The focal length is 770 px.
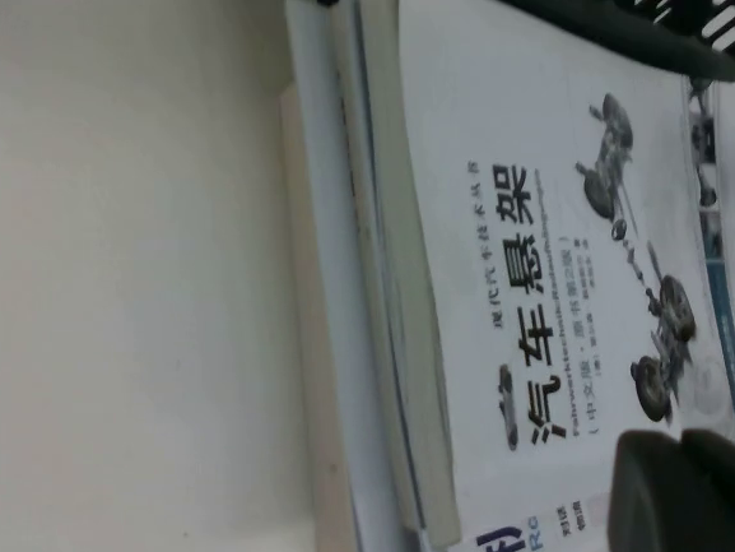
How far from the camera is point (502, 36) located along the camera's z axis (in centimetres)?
32.0

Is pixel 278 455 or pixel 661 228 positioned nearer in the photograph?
pixel 278 455

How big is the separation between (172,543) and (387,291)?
110mm

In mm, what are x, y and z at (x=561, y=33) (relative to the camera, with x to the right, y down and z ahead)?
(88, -110, 353)

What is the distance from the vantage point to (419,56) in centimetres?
28.3

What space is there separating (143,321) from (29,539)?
7.5 centimetres

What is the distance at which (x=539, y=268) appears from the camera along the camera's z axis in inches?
12.40

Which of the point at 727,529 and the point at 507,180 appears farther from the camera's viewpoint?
the point at 507,180

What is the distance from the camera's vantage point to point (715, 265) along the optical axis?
1.416 ft

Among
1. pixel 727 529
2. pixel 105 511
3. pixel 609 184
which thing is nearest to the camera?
pixel 727 529

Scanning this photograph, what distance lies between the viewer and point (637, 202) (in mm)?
381

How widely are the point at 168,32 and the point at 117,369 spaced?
0.128 meters

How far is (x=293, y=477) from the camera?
0.288m

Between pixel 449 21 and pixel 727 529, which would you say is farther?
pixel 449 21

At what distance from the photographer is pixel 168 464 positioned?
0.257 meters

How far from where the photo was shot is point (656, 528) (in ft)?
0.283

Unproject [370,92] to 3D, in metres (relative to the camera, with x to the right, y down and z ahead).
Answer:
(0.001, -0.067, 0.282)

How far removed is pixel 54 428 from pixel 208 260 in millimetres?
79

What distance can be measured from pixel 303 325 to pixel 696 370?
0.217 metres

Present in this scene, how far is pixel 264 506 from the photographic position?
277 millimetres

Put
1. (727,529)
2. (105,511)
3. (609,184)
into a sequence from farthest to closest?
(609,184)
(105,511)
(727,529)

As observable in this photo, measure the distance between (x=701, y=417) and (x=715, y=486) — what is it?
32.9 centimetres

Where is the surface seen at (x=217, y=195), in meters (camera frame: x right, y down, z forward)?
(-0.057, -0.030, 0.291)
